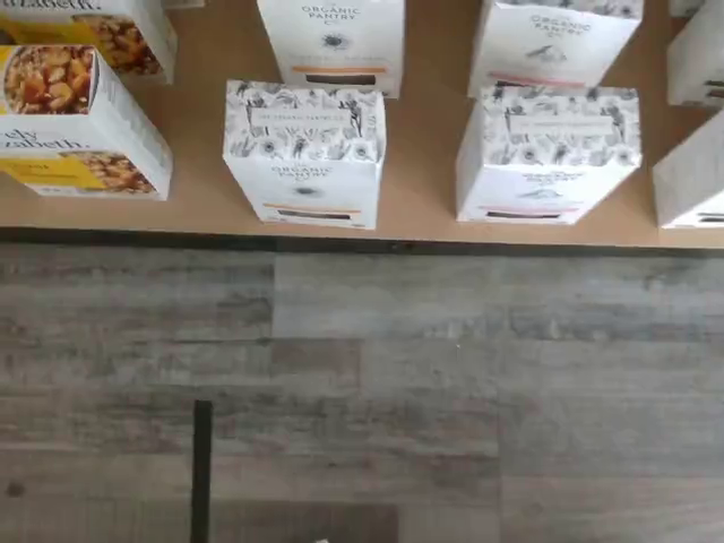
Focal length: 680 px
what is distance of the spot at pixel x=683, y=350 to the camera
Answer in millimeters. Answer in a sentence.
Seen from the camera, the spot at pixel x=683, y=350 lies at a depth of 748 millimeters.
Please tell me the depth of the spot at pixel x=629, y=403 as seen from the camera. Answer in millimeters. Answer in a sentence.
The range from the camera to the spot at pixel x=629, y=403 is 738 millimeters.
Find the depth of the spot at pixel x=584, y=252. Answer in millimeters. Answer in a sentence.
The camera is separated from the spot at pixel x=584, y=252 by 744 millimeters.
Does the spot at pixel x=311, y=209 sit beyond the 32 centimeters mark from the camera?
yes
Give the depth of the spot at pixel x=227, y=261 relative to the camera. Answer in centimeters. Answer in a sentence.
The estimated depth of the spot at pixel x=227, y=261 from the camera is 77.3 centimeters.
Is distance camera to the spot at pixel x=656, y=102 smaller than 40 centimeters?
no
